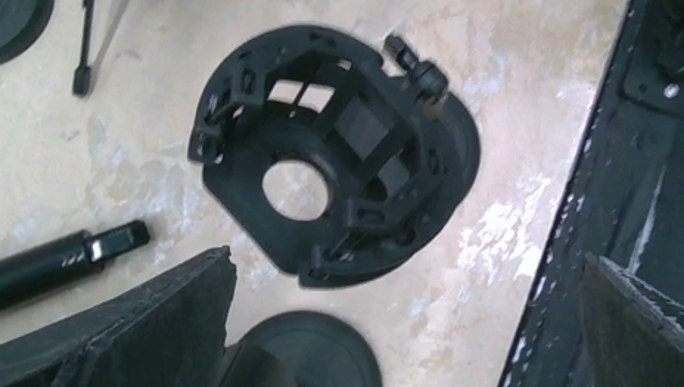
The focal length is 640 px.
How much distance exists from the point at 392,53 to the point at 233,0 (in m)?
0.24

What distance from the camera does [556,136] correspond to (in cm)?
46.1

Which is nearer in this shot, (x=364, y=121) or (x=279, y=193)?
(x=364, y=121)

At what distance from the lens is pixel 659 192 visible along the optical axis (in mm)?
443

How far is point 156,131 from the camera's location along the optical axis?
47.8 centimetres

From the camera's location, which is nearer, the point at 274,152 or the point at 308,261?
the point at 308,261

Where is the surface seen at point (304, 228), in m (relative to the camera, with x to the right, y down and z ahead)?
(-0.014, 0.013, 0.254)

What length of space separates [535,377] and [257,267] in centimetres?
21.1

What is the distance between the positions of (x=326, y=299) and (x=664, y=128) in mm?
282

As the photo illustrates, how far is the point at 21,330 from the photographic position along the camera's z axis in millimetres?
464

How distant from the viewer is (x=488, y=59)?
471mm

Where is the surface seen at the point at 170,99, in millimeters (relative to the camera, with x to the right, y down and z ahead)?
(-122, -69, 480)

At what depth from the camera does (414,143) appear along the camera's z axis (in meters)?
0.25

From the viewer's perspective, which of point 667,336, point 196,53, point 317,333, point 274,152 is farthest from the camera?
point 196,53

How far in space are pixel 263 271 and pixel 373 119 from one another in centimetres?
22.8

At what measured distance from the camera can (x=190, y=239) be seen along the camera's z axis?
467 mm

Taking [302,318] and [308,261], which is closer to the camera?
[308,261]

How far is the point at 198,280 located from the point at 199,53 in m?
0.38

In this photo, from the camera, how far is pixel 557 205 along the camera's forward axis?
45.4 centimetres

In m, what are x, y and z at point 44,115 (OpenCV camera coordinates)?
(-0.208, -0.056, 0.483)

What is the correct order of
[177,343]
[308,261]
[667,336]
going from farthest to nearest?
[308,261] → [177,343] → [667,336]

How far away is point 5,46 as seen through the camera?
18.85 inches

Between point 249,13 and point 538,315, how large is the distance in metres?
0.31
